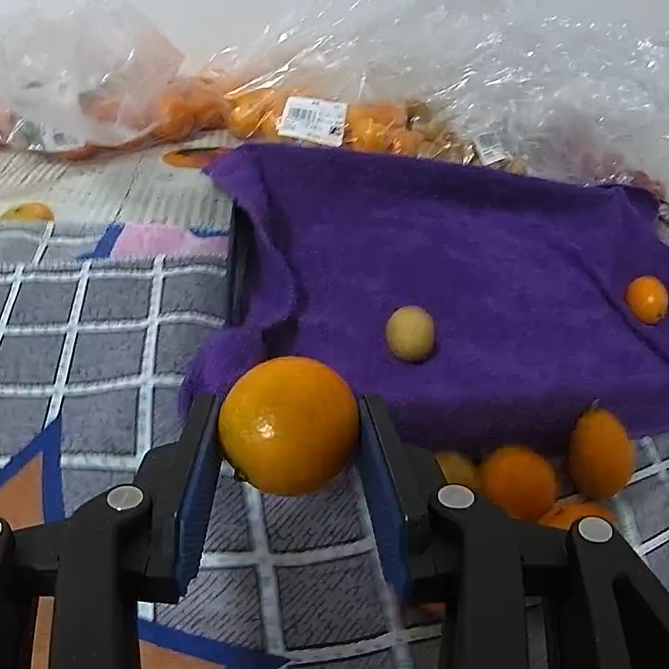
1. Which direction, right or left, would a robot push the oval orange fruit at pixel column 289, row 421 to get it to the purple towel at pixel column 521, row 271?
Right.
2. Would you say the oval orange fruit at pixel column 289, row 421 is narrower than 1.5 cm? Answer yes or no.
No.
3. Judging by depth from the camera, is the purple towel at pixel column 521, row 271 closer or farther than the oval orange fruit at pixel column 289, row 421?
Farther.
